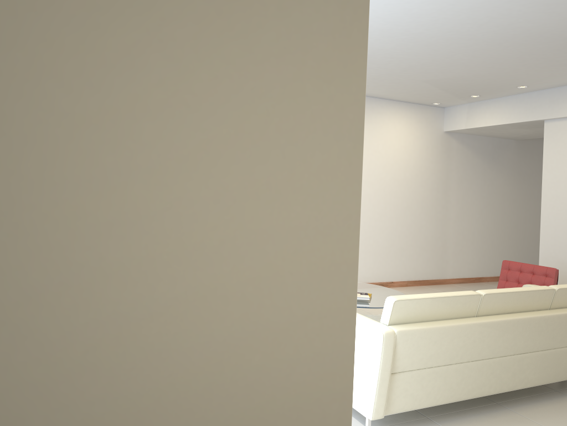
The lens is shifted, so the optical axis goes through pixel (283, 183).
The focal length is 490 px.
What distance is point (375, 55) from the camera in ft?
18.8

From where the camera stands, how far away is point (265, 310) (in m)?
0.99

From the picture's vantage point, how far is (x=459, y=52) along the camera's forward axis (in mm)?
5483

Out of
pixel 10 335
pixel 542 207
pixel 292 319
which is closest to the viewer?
pixel 10 335

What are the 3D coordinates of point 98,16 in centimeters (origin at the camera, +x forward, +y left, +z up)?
(85, 32, 29)

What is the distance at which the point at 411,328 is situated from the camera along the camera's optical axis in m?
3.11

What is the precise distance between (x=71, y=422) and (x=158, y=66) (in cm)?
64

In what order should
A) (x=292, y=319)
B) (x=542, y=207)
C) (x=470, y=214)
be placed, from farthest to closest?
1. (x=470, y=214)
2. (x=542, y=207)
3. (x=292, y=319)

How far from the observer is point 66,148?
2.72 ft

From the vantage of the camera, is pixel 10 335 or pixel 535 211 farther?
pixel 535 211

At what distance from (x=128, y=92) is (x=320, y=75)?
40 centimetres

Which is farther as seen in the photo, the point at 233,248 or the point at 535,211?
the point at 535,211

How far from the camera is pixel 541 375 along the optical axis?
12.4ft

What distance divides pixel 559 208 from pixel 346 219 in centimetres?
692

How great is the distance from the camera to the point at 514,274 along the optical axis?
605cm

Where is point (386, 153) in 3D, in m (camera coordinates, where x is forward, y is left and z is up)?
(8.30, -1.74, 0.52)

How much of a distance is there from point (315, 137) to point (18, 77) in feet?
1.83

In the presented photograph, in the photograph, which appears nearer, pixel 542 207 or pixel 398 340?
pixel 398 340

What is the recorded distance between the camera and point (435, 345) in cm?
322

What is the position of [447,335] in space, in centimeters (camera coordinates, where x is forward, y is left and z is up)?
(324, -108, -100)

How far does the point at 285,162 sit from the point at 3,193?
0.51 meters

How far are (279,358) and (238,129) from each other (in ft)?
1.55

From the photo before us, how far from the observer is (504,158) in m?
9.54
